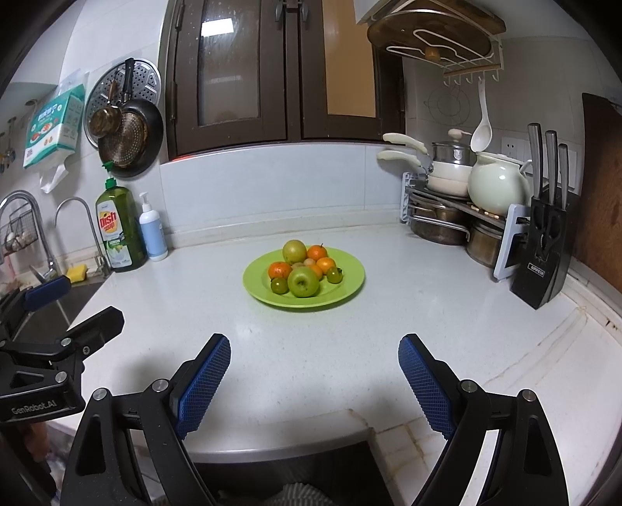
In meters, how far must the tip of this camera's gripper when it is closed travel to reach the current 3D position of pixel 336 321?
0.216

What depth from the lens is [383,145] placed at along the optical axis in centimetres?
64.4

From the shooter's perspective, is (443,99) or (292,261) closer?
(292,261)

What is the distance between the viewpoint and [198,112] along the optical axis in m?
0.534

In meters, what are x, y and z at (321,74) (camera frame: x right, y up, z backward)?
(0.020, 0.578, -0.550)

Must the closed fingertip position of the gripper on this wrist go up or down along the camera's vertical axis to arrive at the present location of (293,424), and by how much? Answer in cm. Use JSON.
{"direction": "down", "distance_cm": 11.8}

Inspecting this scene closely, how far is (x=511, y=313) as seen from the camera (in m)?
0.314

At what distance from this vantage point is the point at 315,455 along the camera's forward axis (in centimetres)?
18.9

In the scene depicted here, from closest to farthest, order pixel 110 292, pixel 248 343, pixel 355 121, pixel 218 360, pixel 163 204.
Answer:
pixel 218 360 → pixel 248 343 → pixel 110 292 → pixel 163 204 → pixel 355 121

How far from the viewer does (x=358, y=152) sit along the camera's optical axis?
62.8cm

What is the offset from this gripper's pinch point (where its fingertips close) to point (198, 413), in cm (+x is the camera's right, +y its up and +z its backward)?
(-4.6, -2.0, 5.8)

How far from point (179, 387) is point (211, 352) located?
25 mm

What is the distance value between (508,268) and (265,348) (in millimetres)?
497

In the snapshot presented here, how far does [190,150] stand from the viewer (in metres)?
0.574

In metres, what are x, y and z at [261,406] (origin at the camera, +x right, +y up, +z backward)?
(-0.055, -0.145, -0.217)

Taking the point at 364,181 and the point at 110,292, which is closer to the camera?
the point at 110,292

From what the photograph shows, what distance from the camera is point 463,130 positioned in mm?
512

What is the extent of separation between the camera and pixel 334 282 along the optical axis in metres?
0.414

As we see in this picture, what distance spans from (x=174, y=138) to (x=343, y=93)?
53.0cm

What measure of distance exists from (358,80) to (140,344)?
2.894 ft

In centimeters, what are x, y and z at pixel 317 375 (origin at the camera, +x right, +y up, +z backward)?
(0.4, -12.4, -25.6)

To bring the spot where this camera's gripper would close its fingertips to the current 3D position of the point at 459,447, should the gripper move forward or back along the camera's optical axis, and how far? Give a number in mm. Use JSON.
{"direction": "back", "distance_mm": 85}

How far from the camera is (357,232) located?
2.174 ft

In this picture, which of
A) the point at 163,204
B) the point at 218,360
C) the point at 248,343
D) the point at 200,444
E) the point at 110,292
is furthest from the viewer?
the point at 163,204

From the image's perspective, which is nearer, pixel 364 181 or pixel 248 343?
pixel 248 343

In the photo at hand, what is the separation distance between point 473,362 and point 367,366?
0.476ft

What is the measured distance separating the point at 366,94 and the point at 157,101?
634 millimetres
